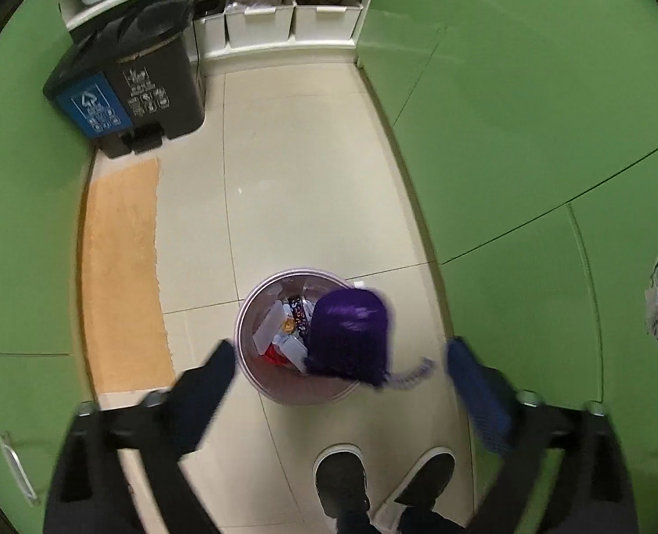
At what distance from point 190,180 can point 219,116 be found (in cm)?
22.8

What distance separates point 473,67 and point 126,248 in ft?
2.777

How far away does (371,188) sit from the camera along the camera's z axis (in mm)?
689

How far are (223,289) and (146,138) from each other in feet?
1.691

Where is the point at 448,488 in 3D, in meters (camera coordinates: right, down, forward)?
(0.328, 0.623, 0.531)

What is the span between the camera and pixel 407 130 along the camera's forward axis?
0.607 m

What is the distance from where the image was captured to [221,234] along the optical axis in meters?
0.612

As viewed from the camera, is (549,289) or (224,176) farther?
(224,176)

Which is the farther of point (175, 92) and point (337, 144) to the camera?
point (337, 144)

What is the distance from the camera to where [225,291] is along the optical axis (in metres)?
0.586

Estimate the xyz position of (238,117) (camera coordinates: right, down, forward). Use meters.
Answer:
(-0.265, -0.432, 0.691)

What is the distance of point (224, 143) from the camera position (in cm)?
66.6

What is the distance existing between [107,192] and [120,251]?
20.5 cm

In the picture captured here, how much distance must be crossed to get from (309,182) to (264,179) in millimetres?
116

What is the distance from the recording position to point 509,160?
1.083 ft

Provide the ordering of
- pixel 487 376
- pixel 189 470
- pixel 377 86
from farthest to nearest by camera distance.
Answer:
pixel 377 86
pixel 189 470
pixel 487 376

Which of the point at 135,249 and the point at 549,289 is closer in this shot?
the point at 549,289

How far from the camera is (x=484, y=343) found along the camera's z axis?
476 mm

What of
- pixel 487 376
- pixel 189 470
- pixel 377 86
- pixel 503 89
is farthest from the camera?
pixel 377 86

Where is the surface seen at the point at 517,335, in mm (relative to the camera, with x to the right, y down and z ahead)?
(318, 116, 378)

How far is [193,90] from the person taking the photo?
547 millimetres

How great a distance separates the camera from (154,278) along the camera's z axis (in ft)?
1.860

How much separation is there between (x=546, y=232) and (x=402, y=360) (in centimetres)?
42.7
